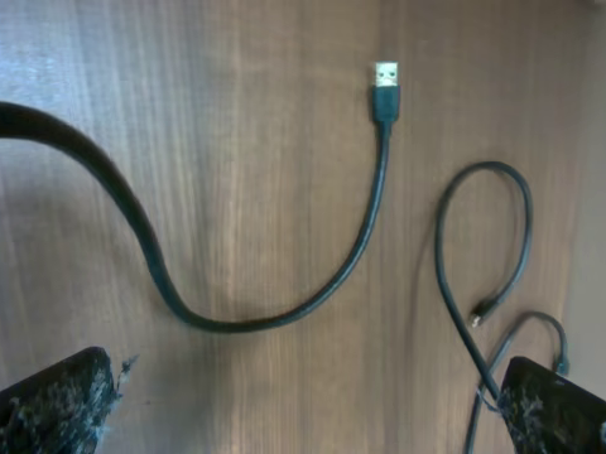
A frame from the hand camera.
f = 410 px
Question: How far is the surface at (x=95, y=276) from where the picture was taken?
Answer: 17.2 cm

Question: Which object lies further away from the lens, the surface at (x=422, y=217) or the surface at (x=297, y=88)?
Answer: The surface at (x=422, y=217)

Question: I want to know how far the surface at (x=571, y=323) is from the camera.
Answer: 41.9 cm

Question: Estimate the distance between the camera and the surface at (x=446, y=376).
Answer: 32.2 cm

